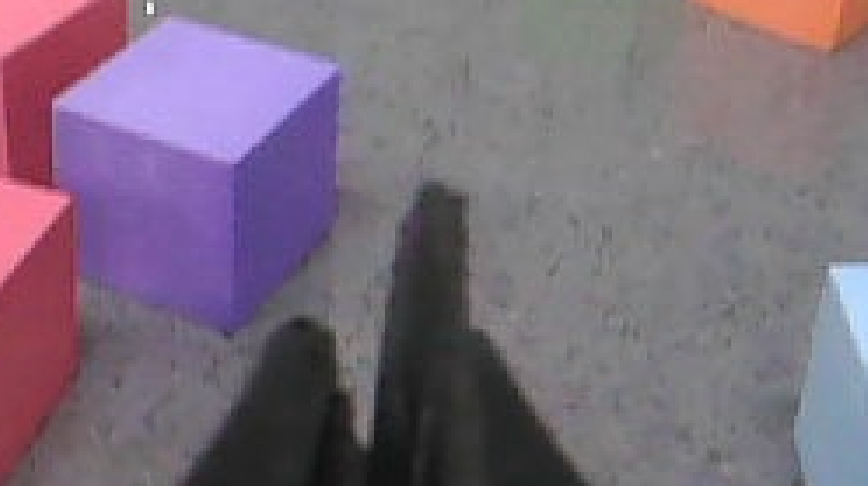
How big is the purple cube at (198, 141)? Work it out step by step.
True size ≈ 8.1 cm
Edges: (154, 303), (229, 33)
Size in the image = √((229 − 154)² + (303 − 33)²) = 280 px
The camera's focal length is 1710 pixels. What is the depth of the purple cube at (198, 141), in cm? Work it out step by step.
Depth = focal length × true size / size in the image = 1710 × 8.1 / 280 = 49.5 cm
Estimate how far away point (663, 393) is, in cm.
47.1
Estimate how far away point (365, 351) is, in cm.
47.9
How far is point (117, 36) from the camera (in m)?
0.541
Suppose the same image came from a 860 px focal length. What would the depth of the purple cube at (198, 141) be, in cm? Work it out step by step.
Depth = focal length × true size / size in the image = 860 × 8.1 / 280 = 24.9 cm
